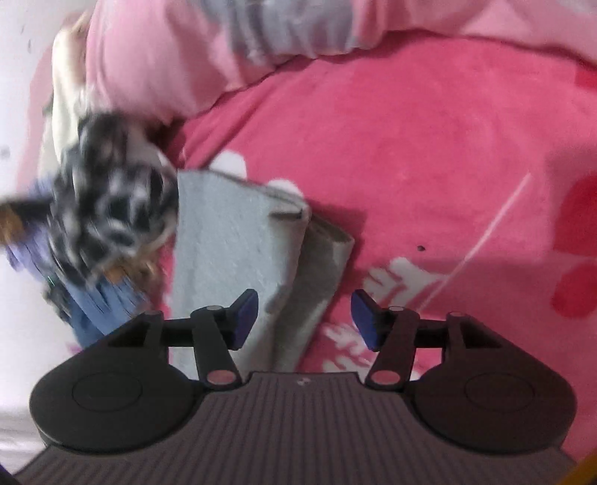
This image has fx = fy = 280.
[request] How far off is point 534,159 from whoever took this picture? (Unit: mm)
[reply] Around 111 mm
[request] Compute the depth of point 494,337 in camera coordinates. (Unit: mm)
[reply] Around 67 mm
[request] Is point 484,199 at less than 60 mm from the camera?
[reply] No
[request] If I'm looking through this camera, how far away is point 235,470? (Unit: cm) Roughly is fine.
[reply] Around 3 cm
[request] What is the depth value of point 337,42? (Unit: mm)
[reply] Around 164 mm
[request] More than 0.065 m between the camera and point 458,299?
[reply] Yes
